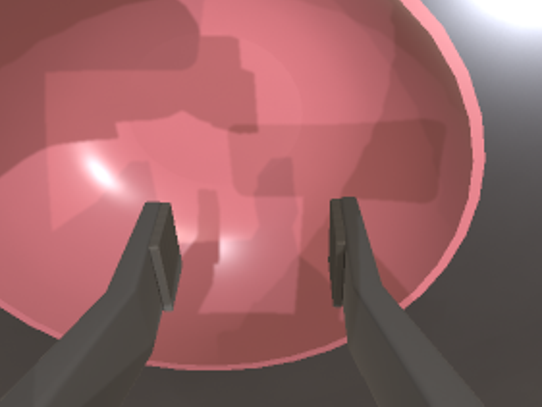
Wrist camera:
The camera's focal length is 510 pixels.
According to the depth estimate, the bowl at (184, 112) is 6.7 inches from the camera.
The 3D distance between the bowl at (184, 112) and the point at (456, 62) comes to 3.7 inches.
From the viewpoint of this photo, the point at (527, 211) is 8.0 inches away.
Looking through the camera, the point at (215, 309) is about 7.7 inches away.
